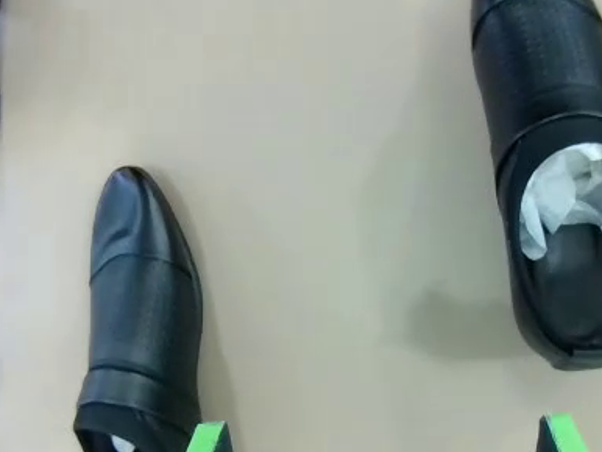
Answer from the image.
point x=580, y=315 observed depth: 24.1 centimetres
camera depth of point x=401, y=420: 35.7 centimetres
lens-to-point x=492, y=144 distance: 28.3 centimetres
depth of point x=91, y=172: 43.0 centimetres
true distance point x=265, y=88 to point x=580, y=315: 25.2 centimetres
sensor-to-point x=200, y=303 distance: 39.1 centimetres
